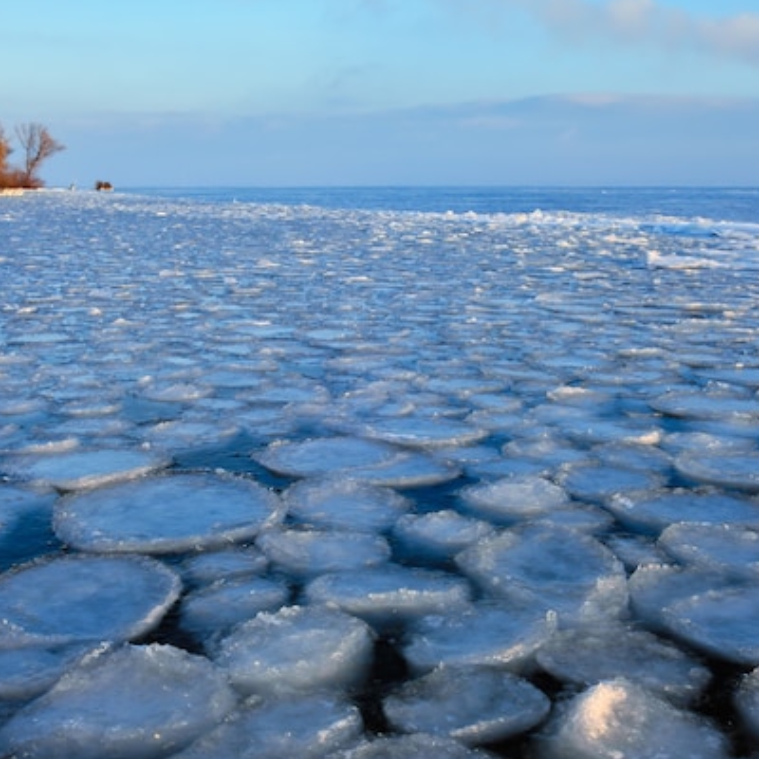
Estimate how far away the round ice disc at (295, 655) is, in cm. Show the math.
Edge pixels: (214, 651), (373, 647)
Physical span ≈ 28.6 cm
Span in pixels = √((373 − 214)² + (651 − 647)²) = 159 px
Focal length ≈ 840 px
Depth = focal length × physical span ÷ span in pixels = 840 × 28.6 ÷ 159 = 151.1 cm
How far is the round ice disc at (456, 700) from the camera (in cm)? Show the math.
Edge pixels: (382, 706), (551, 706)
Physical span ≈ 27.3 cm
Span in pixels = 551 − 382 = 169 px
Depth = focal length × physical span ÷ span in pixels = 840 × 27.3 ÷ 169 = 135.7 cm
